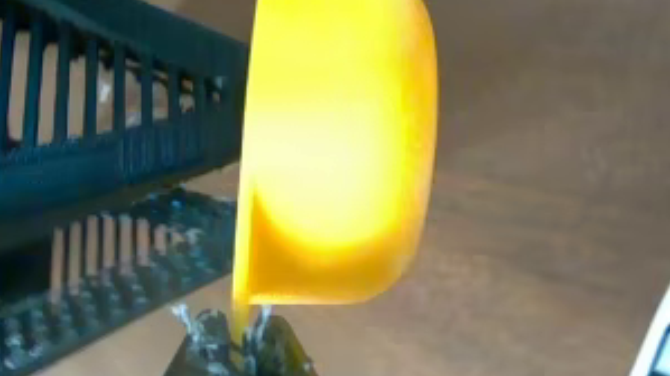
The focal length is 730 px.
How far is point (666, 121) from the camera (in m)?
0.302
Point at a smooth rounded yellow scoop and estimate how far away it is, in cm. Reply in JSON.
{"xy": [339, 117], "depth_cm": 9.7}
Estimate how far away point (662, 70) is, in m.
0.319
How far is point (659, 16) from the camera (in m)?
0.337
